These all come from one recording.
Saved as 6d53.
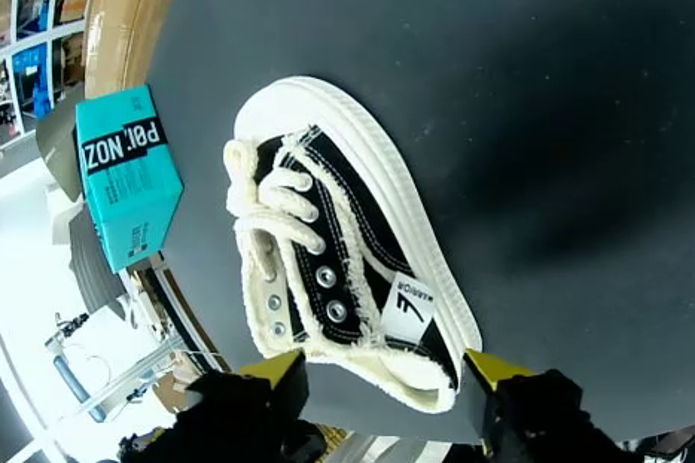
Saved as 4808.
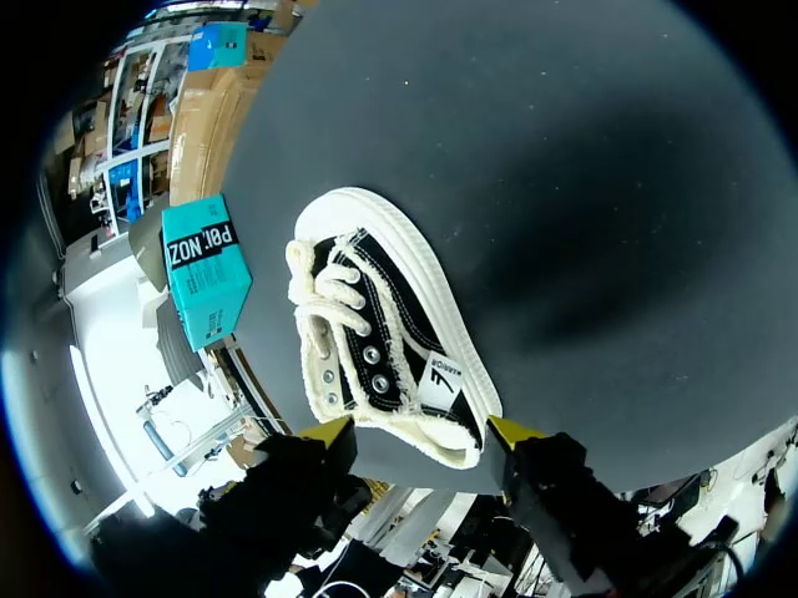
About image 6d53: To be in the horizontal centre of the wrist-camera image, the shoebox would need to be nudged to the right.
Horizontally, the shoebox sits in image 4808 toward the left.
